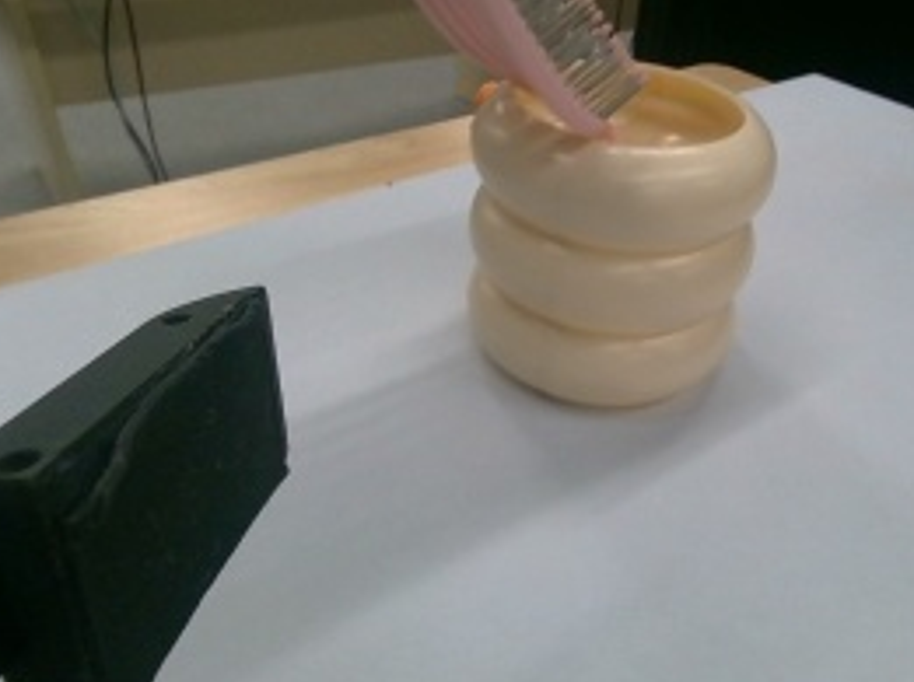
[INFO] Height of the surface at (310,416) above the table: 0 mm
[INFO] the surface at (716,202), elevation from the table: 85 mm
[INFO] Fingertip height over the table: 125 mm
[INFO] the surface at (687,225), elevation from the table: 80 mm
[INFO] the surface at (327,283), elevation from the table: 0 mm
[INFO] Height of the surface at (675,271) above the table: 61 mm
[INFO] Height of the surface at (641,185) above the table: 92 mm
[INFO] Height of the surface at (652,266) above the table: 63 mm
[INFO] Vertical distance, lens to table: 190 mm
